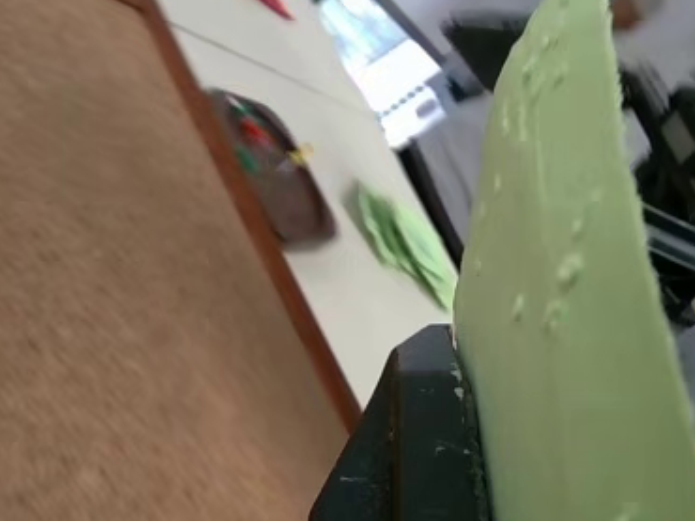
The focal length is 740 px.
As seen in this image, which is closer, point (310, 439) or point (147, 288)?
point (147, 288)

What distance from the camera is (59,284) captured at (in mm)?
209

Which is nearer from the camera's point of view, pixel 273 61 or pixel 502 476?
pixel 502 476

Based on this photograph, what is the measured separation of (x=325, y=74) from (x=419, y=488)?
58.6 centimetres

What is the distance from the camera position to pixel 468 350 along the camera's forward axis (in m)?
0.076

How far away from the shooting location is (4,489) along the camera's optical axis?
0.162 metres

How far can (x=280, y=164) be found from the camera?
41.0cm

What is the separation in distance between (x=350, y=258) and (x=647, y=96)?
0.231m

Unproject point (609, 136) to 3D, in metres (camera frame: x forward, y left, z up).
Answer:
(0.060, -0.022, 0.010)

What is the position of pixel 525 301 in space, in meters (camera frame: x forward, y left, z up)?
(0.065, -0.016, -0.004)

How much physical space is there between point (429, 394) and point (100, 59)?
0.857 feet

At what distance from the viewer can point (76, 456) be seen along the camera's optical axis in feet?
0.601

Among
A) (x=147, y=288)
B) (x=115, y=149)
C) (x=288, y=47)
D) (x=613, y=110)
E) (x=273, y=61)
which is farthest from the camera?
(x=288, y=47)

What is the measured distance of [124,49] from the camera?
0.319 meters

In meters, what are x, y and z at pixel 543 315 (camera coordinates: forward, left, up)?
(0.061, -0.017, -0.005)

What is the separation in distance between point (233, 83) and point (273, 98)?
52mm

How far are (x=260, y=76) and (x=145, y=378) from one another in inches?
11.73

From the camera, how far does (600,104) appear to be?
0.205 ft

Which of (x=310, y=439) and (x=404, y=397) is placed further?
(x=310, y=439)

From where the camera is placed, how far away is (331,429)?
0.998 feet

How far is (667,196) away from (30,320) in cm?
19.4

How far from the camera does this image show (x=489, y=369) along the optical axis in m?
0.069

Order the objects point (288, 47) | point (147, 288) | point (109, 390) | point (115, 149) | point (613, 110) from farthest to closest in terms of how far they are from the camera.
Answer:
point (288, 47), point (115, 149), point (147, 288), point (109, 390), point (613, 110)
